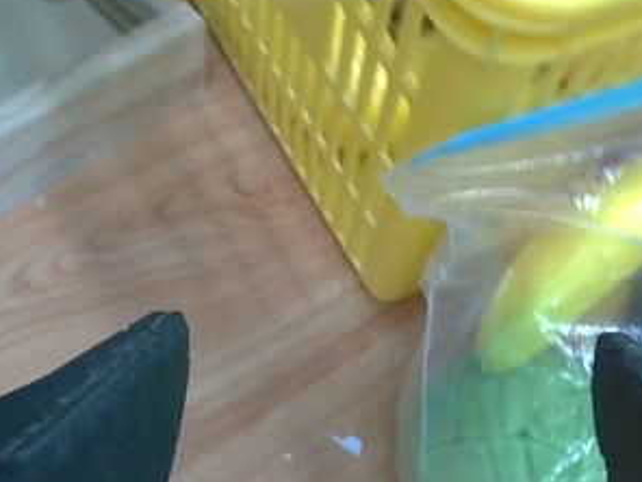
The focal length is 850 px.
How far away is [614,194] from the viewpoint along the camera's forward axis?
0.285 meters

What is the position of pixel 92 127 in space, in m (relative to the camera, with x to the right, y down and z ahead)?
(-0.111, -0.056, 0.424)

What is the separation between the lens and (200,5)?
0.475m

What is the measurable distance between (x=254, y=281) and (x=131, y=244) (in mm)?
62

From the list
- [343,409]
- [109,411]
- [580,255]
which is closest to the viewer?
[109,411]

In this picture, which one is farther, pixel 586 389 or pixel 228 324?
pixel 228 324

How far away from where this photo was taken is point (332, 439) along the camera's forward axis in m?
0.381

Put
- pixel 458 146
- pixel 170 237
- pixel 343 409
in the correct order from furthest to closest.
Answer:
pixel 170 237
pixel 343 409
pixel 458 146

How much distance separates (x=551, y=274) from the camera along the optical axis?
28.5cm

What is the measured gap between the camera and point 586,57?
240 mm

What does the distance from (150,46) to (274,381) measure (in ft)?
0.563

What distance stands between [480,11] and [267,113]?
256mm

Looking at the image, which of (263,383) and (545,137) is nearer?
(545,137)

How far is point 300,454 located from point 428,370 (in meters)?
0.099

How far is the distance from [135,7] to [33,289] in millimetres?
155

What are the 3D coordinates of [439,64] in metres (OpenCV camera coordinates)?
(0.034, -0.051, 0.242)

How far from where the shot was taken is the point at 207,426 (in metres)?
0.378

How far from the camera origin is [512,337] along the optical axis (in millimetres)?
288

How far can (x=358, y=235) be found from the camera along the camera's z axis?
15.13 inches

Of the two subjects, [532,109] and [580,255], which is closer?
[532,109]

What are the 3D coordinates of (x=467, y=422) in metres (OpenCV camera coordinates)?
(0.051, 0.063, 0.290)

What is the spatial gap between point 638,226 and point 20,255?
0.280 m

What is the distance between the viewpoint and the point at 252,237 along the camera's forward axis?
1.411ft
